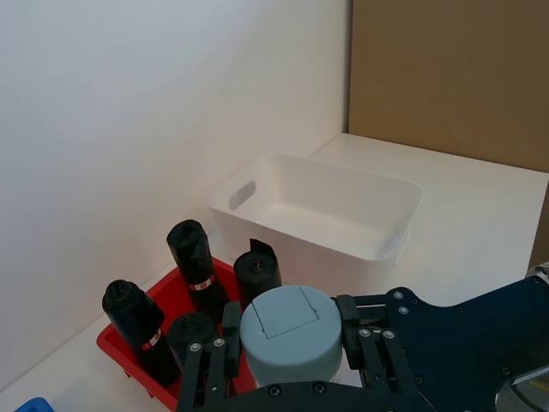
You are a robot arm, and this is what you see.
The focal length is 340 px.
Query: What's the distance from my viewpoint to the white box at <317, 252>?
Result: about 0.436 m
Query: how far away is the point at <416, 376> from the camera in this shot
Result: about 0.172 m
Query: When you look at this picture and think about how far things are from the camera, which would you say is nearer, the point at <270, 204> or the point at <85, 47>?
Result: the point at <85, 47>
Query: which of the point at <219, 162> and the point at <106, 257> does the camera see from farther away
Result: the point at <219, 162>
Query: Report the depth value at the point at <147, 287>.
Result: about 0.556 m
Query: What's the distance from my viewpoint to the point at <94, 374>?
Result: about 0.437 m
